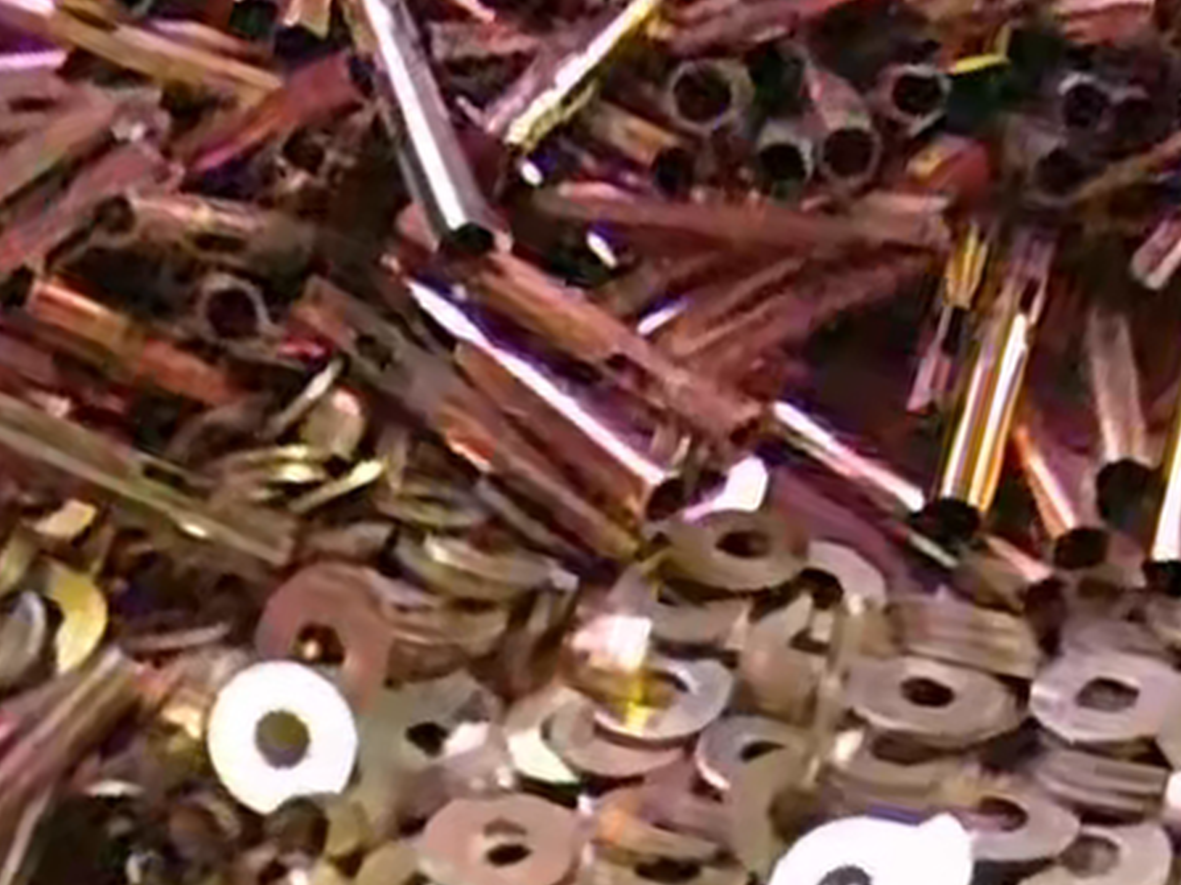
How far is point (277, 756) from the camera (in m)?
0.335
